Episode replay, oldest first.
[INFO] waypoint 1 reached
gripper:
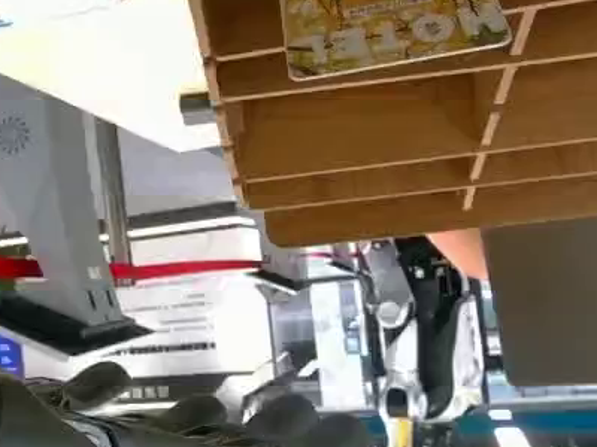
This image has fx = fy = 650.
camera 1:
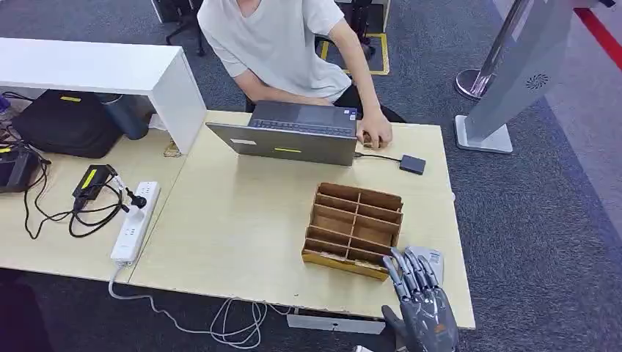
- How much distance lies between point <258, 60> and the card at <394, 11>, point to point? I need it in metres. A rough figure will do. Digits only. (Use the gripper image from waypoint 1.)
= 0.07
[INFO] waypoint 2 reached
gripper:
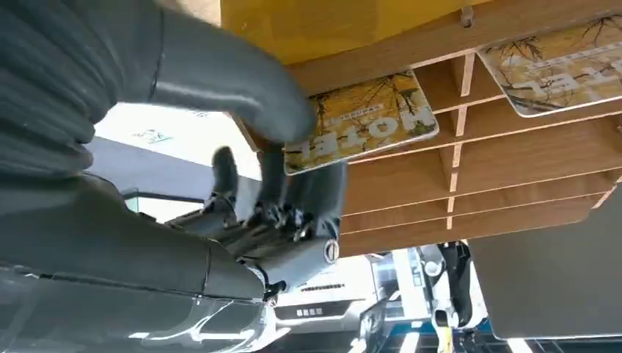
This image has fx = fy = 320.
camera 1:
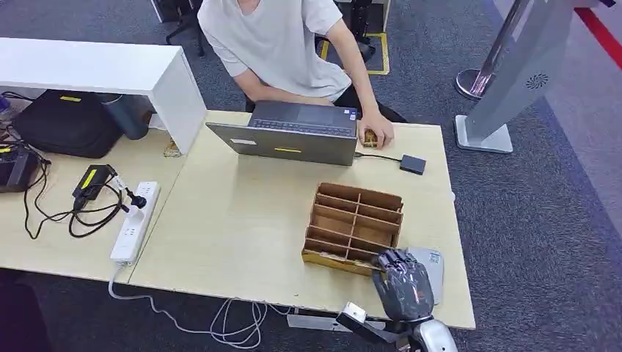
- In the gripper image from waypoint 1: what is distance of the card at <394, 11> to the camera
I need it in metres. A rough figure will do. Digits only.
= 0.18
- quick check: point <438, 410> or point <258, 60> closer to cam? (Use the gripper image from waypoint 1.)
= point <258, 60>
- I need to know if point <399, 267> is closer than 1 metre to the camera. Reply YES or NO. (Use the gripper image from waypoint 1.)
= NO
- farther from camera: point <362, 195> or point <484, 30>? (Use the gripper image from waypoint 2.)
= point <362, 195>
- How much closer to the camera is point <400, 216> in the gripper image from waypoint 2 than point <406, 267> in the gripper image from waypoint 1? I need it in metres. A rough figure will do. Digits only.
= 1.92
